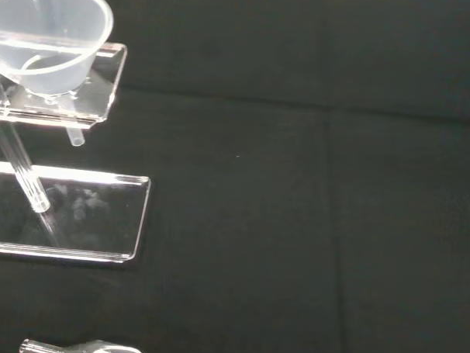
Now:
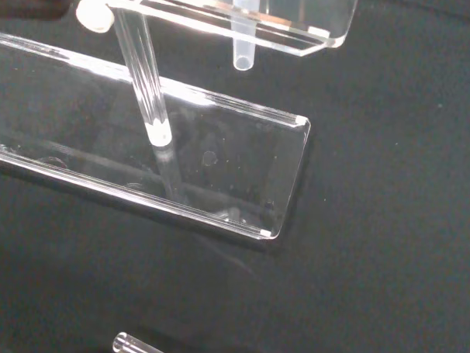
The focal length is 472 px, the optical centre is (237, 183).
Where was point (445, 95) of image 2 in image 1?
[239, 149]
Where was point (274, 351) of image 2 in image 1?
[137, 332]
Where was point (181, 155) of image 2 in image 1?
[58, 215]
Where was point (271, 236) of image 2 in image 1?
[129, 257]
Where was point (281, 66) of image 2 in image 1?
[126, 146]
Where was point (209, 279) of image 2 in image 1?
[87, 295]
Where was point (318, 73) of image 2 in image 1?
[153, 146]
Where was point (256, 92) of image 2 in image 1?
[110, 165]
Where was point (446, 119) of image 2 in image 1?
[241, 163]
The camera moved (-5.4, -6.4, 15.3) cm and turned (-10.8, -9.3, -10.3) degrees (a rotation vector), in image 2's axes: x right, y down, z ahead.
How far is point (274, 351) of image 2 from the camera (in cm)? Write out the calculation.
Same point in image 1: (137, 332)
Lens distortion: small
With the camera's turn undone = (137, 332) rotated by (10.8, 9.3, 10.3) degrees = (201, 224)
Disparity in y = 224 - 351 = -127 px
Pixels from centre = 224 - 183 = 41 px
Depth = (focal length * move down - pixels from centre * move ahead) / disparity = (472 * (-6.4) - 41 * 15.3) / (-127) = (-3020.8 - 627.3) / (-127) = -3648.1 / (-127) = 28.7 cm
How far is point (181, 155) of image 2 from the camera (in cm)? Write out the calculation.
Same point in image 1: (58, 215)
Lens distortion: small
With the camera's turn undone = (58, 215) rotated by (10.8, 9.3, 10.3) degrees = (145, 102)
Disparity in y = 102 - 155 = -53 px
Pixels from centre = 102 - 183 = -81 px
Depth = (focal length * move down - pixels from centre * move ahead) / disparity = (472 * (-6.4) - (-81) * 15.3) / (-53) = (-3020.8 - (-1239.3)) / (-53) = -1781.5 / (-53) = 33.6 cm
